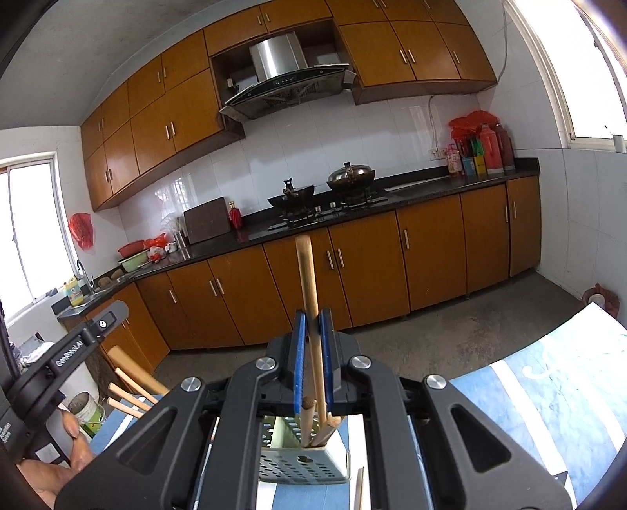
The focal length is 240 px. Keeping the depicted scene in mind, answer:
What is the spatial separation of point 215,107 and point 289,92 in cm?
49.2

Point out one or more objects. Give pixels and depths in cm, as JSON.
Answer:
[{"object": "wooden chopstick", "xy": [309, 313], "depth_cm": 11.6}, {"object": "perforated holder", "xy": [303, 460], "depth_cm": 18.4}]

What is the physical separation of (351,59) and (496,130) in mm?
1118

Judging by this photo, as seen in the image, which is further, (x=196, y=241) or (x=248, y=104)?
(x=196, y=241)

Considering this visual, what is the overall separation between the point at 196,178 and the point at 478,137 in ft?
7.339

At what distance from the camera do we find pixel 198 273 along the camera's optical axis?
55.66 inches

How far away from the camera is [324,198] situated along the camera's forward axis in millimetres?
1601

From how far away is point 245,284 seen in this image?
1.413m

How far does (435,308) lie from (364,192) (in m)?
0.893

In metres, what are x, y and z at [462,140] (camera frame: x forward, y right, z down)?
(1.422, 1.121, -0.862)

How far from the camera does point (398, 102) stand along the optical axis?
150.8 centimetres

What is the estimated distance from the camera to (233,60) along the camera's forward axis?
130.4 centimetres

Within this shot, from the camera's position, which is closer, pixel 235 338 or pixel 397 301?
pixel 397 301

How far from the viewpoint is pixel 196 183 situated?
1.815 m

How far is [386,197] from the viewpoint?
1385mm

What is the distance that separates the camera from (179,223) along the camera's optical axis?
187.7 centimetres

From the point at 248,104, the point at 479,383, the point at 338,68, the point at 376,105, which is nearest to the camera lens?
the point at 479,383

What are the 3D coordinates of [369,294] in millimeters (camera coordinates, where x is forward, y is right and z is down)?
(1386, 329, 232)
